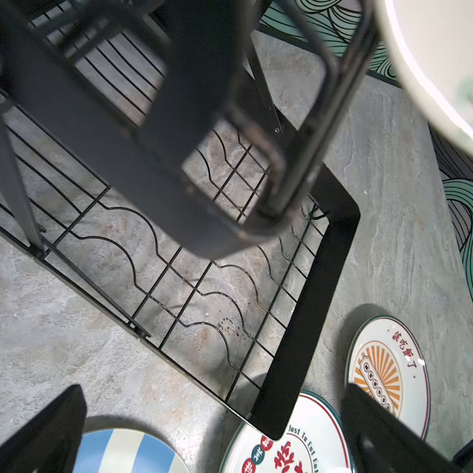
lateral delta fingertips to the dish rack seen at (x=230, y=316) -> right: 0.020 meters
Robot, how far forward along the gripper's axis is the dish rack from your fingertips? -> 0.173 meters
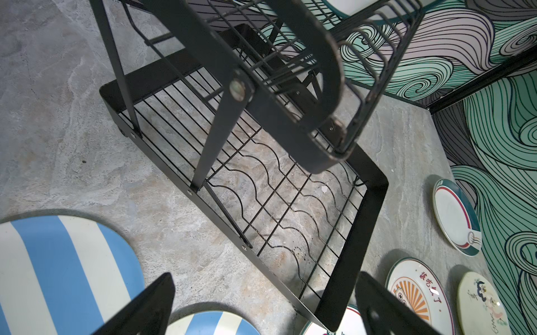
lateral delta fingertips to the dish rack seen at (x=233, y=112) -> left: 0.015 meters
Robot, how far forward along the gripper's axis is the dish rack from your fingertips? -> 0.033 meters
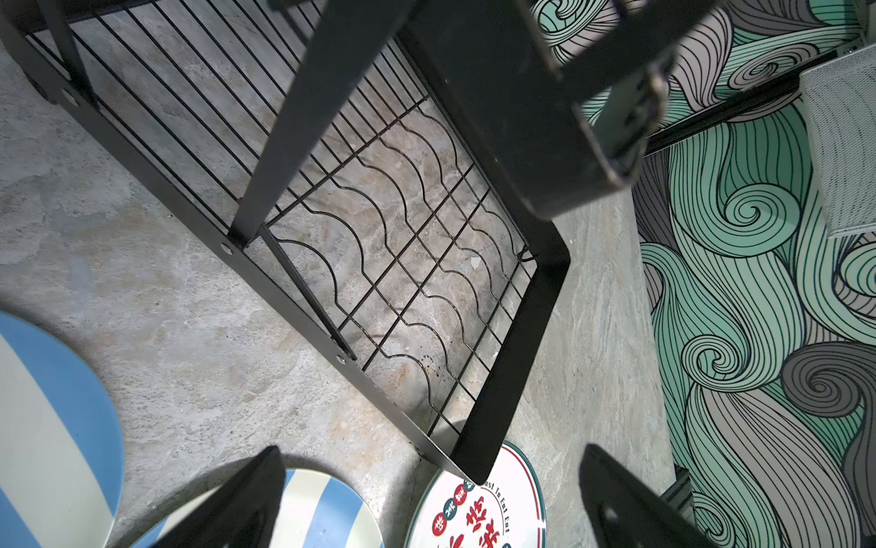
lateral delta fingertips to the dish rack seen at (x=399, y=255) -> left: 0.031 meters
Robot, how far forward along the gripper's axis is the dish rack from your fingertips? -> 0.209 meters
